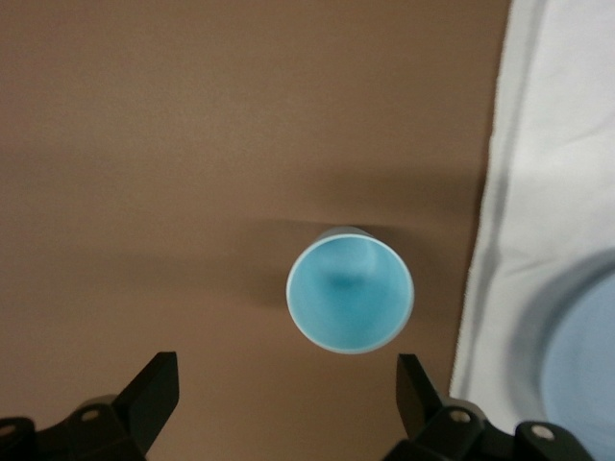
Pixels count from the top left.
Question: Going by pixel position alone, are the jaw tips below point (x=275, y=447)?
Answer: No.

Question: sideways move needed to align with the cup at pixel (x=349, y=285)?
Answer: Right by 4.2 cm.

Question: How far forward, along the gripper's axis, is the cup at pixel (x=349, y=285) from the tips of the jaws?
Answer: ~14.6 cm.

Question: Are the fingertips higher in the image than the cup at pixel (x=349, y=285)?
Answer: No.

